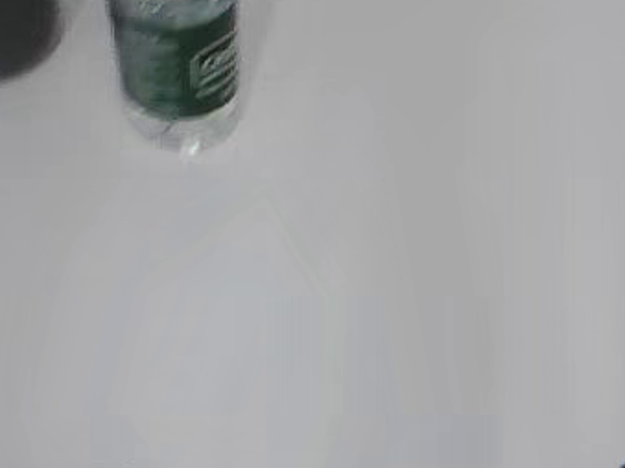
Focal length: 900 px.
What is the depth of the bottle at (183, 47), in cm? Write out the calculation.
Actual span ≈ 5.0 cm
Edges: (116, 49), (236, 47)
Span in pixels = √((236 − 116)² + (49 − 47)²) = 120 px
Depth = focal length × actual span ÷ span in pixels = 900 × 5.0 ÷ 120 = 37.5 cm
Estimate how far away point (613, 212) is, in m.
0.463
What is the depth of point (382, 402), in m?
0.383
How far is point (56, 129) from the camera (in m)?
0.449
